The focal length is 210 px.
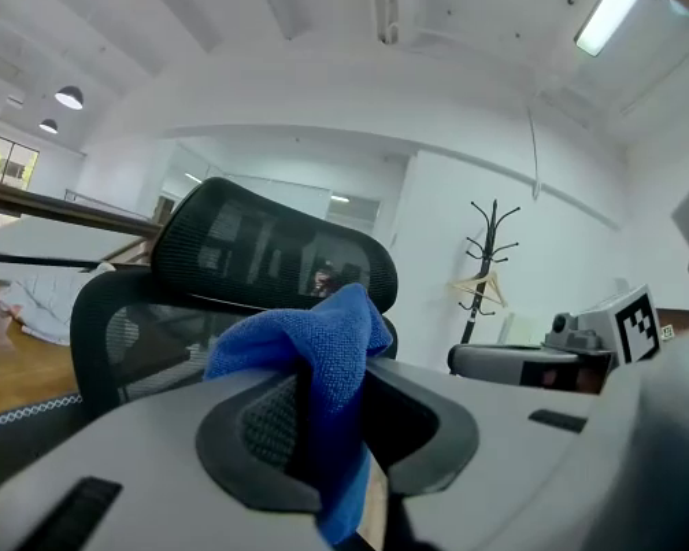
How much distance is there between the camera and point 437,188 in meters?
1.387

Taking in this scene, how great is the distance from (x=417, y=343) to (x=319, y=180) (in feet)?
10.003

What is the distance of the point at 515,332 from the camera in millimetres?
1257

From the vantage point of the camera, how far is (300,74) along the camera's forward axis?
1470 millimetres

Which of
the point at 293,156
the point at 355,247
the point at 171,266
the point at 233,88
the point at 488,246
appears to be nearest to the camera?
the point at 171,266

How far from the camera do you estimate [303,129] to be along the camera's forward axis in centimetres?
152.7

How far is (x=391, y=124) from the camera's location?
138.3cm

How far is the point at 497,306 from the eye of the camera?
1314mm

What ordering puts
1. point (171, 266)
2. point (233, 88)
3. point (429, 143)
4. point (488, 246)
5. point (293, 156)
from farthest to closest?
1. point (293, 156)
2. point (233, 88)
3. point (429, 143)
4. point (488, 246)
5. point (171, 266)

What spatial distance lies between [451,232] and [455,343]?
2.559ft

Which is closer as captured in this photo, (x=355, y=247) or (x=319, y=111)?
(x=355, y=247)

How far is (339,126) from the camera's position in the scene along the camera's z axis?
1.434 m

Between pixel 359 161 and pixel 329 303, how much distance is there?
3718mm

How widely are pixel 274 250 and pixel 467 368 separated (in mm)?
256

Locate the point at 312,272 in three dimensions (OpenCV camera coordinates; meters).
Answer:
(-0.048, -0.005, 0.311)

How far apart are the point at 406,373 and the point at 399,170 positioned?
369.7 cm

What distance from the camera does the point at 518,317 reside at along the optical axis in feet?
4.136

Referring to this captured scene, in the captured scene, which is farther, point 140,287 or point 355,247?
point 355,247

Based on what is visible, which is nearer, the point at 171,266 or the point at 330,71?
the point at 171,266

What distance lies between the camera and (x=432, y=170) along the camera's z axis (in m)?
1.393

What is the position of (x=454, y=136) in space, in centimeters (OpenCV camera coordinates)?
(87.6, -106.3, 132.1)

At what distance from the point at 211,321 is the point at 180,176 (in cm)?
405.4

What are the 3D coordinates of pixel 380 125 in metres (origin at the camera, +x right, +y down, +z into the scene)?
(0.300, -1.179, 1.394)
